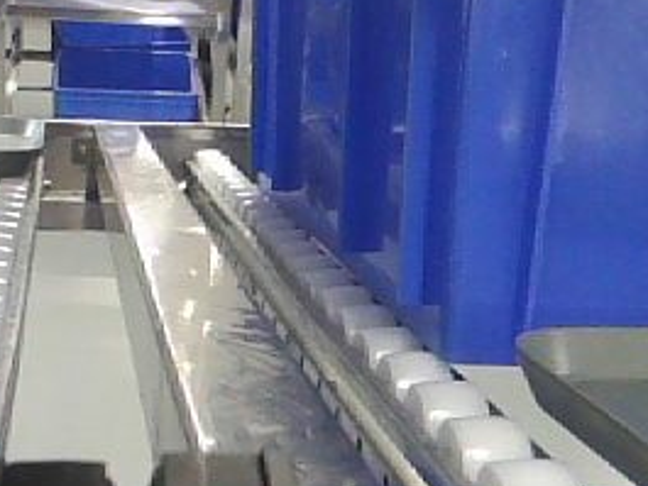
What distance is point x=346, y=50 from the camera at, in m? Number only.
0.560
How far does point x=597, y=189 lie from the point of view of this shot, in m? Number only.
0.430
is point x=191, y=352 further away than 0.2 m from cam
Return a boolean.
True
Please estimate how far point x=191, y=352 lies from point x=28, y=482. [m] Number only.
0.351
